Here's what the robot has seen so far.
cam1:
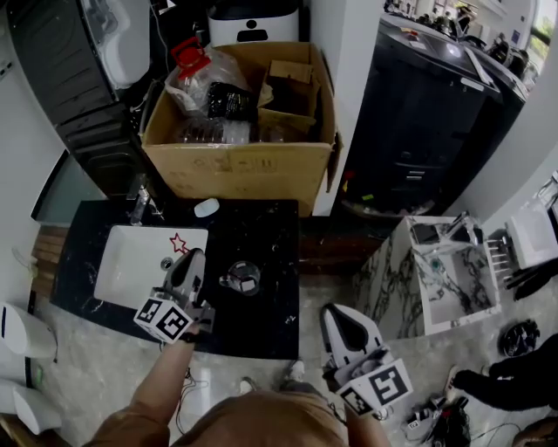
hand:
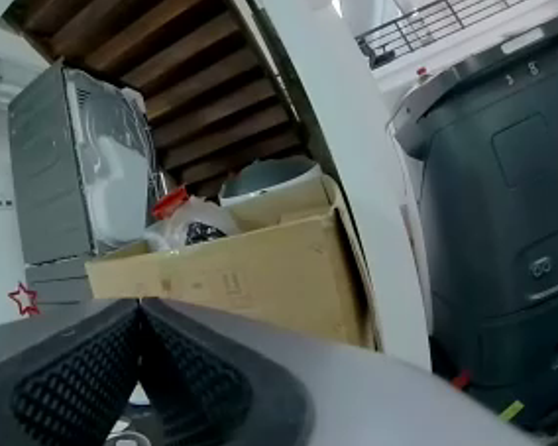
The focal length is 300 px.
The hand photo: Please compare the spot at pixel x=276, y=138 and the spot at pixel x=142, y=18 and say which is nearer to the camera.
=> The spot at pixel x=142, y=18
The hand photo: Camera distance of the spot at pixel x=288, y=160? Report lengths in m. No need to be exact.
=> Approx. 1.5m
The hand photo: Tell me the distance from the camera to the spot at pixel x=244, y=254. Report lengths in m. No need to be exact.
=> Approx. 0.5m
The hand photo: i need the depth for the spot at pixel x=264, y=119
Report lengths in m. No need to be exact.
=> Approx. 2.2m
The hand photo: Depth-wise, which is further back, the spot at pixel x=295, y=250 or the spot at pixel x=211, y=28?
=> The spot at pixel x=211, y=28
